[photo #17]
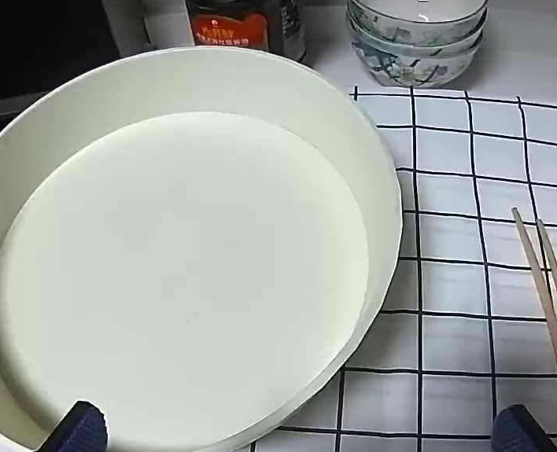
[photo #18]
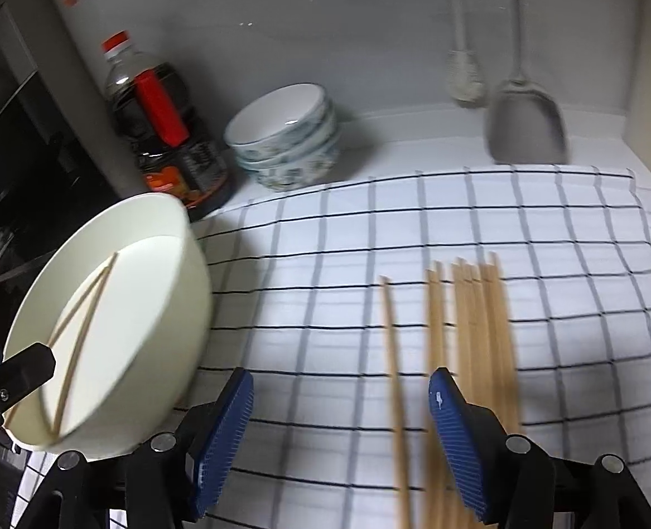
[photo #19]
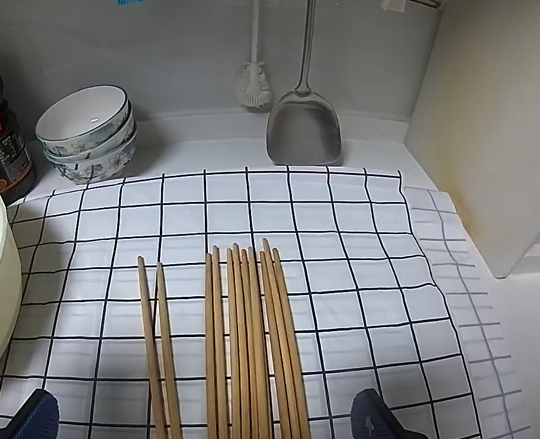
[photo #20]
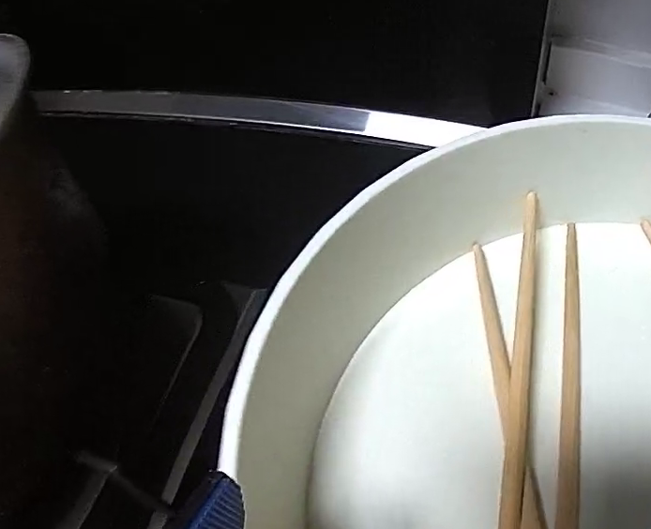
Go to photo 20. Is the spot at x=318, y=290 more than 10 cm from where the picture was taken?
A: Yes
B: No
A: Yes
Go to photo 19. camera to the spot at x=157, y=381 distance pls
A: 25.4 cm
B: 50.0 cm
A: 25.4 cm
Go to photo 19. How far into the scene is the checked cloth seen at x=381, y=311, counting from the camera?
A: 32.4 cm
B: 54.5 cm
A: 32.4 cm
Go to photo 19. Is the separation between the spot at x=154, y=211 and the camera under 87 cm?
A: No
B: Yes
B: Yes
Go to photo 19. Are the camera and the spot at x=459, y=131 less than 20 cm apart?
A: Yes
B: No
B: No
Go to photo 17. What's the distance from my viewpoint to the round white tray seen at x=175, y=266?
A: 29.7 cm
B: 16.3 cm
A: 29.7 cm
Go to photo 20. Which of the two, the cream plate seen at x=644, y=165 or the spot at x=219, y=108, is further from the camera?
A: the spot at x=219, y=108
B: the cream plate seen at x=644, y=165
A: the spot at x=219, y=108
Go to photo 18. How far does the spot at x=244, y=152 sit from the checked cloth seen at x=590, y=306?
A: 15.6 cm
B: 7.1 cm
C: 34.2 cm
C: 34.2 cm
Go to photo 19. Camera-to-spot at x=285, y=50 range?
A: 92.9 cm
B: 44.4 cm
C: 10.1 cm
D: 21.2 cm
B: 44.4 cm
